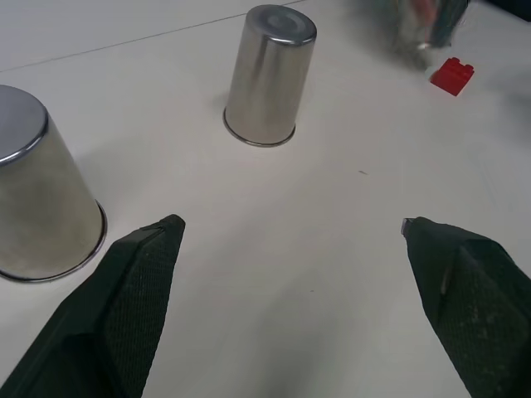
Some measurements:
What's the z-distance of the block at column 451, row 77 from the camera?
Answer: It's roughly 346 millimeters from the lens.
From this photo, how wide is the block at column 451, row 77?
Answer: 32 millimeters
